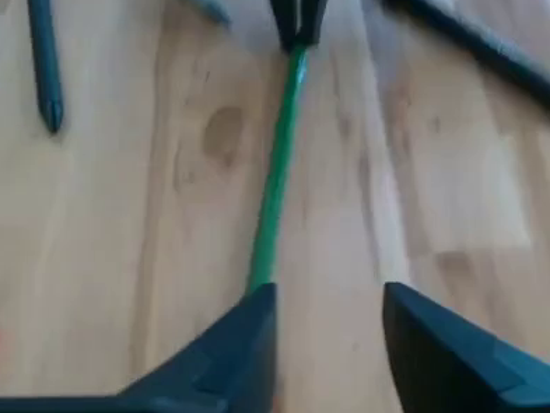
Question: In the direction the gripper is pointing, how far off is the black pen @ (49, 76)?
Answer: Roughly 0.111 meters ahead of the tips.

Question: How much up-down offset separates the black pen @ (49, 76) from the TCP's approach line in the tool frame?
Answer: Should be 0.047 meters up.

Question: Does the end effector need a leftward or rightward shift to align with the black pen @ (49, 76)?
Answer: Should be left.

